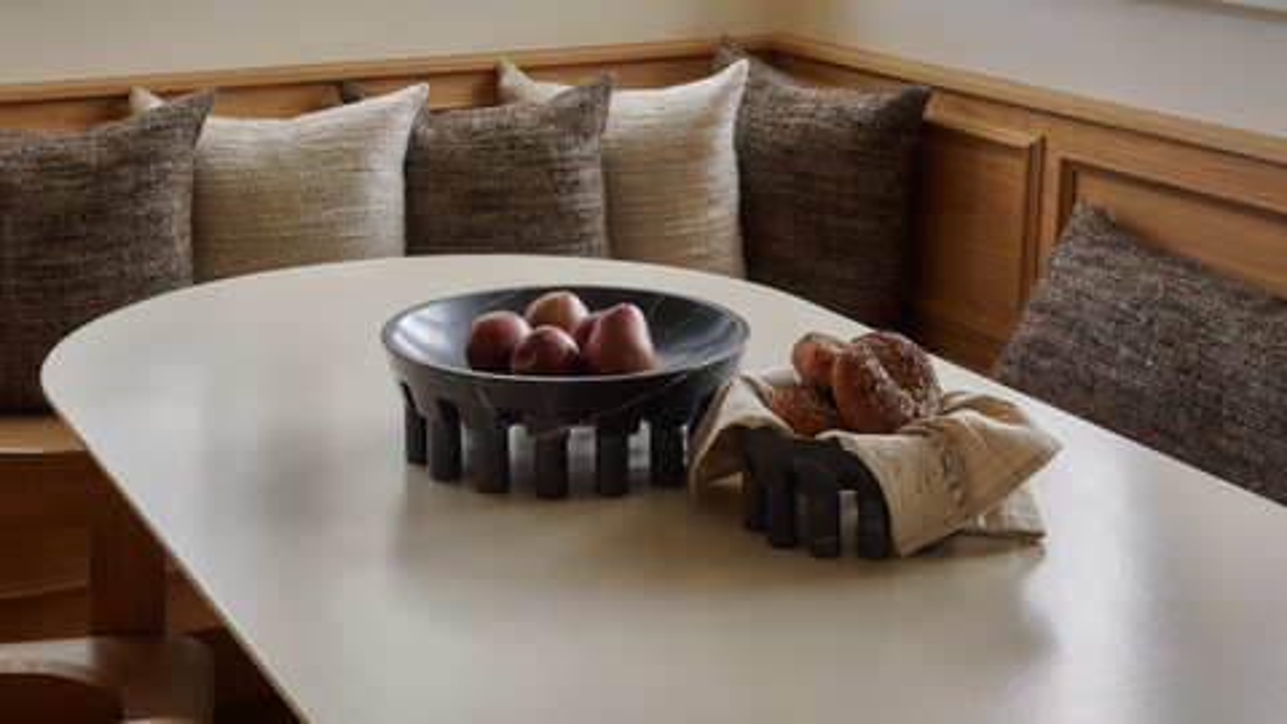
> Width of the red fruit near (548, 355) greater than 0.1 feet?
yes
> Tell me the width of the seeded bread roll near (886, 384) in the real world.
0.3 feet
> How far is the black stone bowl near (559, 400) from me, looking through this camera?
6.0 feet
> Could you tell me how long the black stone bowl near (559, 400) is in the real world?
1.0 feet
> How far back from the lens is the brown tweed pillow near (827, 189)?
11.5 feet
> What's the biggest dimension of the brown tweed pillow near (827, 189)?
1.9 feet
